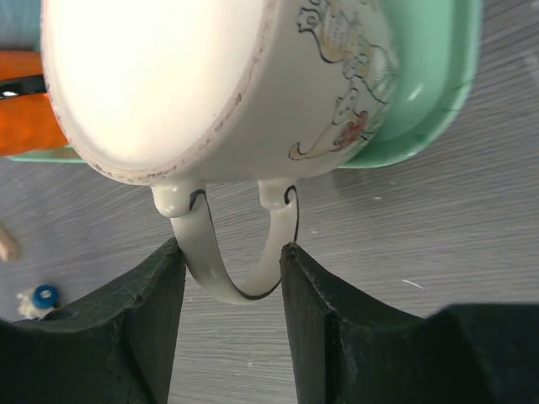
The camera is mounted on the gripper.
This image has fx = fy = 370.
Suppose a sheet of paper hides the photo's right half. Would most of the green tray at pixel (436, 24) be hidden? yes
Mirror this picture across its horizontal midline: is the green tray at pixel (436, 24) now left or right of centre? right
